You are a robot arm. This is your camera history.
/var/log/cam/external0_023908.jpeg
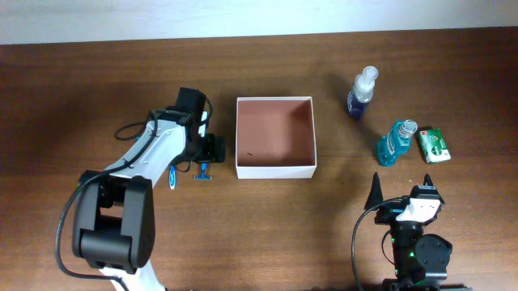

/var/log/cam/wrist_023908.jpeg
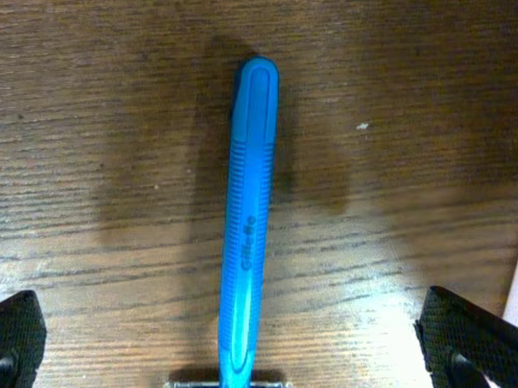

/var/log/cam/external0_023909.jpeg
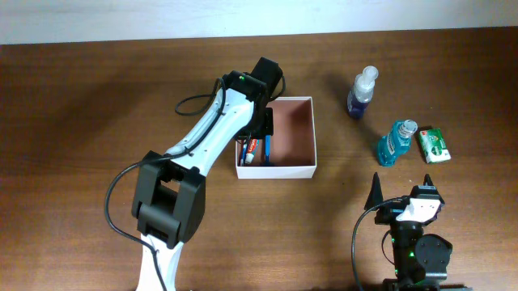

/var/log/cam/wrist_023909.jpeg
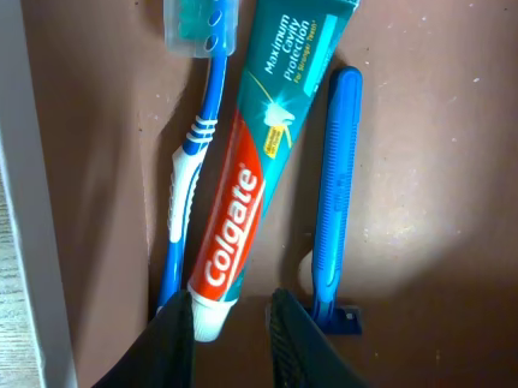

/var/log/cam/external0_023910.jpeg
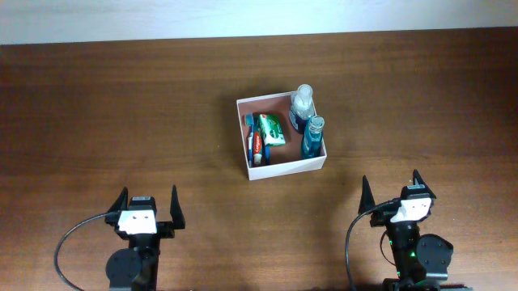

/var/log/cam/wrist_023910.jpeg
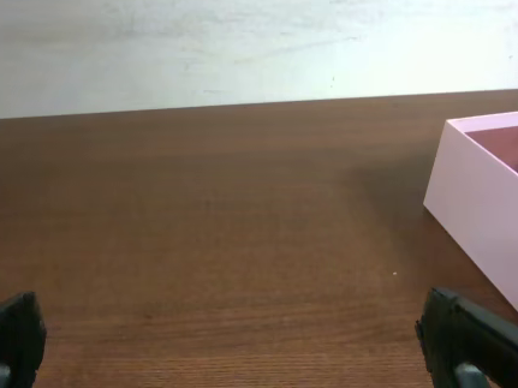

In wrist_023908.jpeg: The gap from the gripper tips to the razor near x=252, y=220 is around 0.9 inches.
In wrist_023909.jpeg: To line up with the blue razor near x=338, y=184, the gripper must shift right.
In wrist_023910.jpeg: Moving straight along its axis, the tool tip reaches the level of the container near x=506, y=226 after 6.4 inches.
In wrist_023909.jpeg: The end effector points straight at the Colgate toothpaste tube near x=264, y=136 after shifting 0.4 inches to the right and 0.9 inches up.
